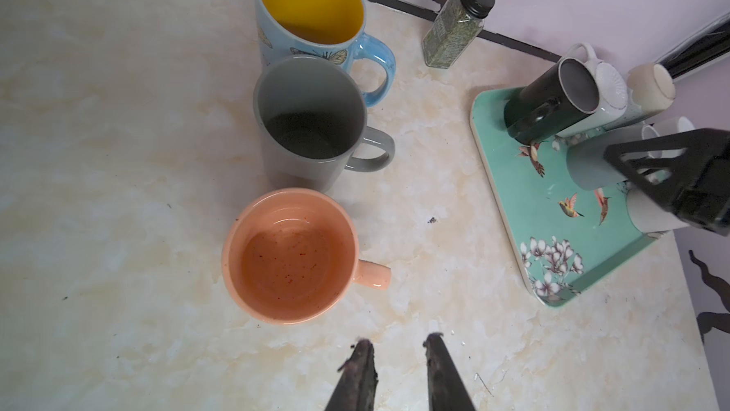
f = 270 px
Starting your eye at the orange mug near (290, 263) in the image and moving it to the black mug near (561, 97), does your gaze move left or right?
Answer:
right
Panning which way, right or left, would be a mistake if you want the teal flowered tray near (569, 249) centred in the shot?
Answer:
left
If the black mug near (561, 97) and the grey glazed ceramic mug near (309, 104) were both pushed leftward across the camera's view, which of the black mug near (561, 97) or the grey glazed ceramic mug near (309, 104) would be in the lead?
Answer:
the grey glazed ceramic mug
